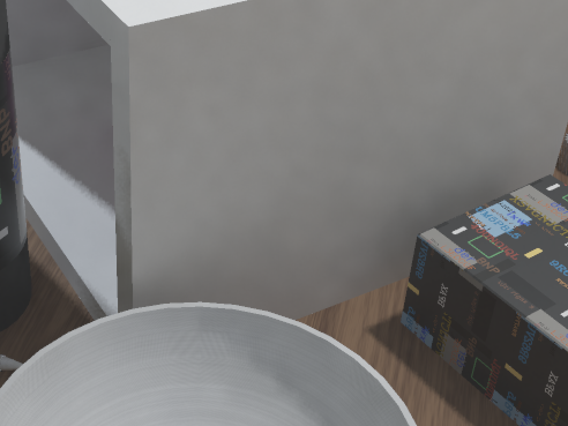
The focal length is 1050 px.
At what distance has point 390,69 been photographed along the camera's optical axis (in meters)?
0.49

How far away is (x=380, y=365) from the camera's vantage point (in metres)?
0.54

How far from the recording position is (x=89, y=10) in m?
0.43

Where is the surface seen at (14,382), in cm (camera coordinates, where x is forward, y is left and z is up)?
(43.2, 11.2, -7.1)

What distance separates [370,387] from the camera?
454 mm

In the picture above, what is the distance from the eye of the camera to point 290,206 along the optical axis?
50.8cm

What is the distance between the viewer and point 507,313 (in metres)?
0.49

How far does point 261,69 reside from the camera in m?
0.45

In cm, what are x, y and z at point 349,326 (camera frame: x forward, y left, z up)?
(56.2, -3.4, -6.0)

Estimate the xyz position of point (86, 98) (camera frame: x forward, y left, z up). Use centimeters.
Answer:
(68.9, 13.2, 7.6)

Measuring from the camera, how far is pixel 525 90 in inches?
22.02

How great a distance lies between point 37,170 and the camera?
2.040ft
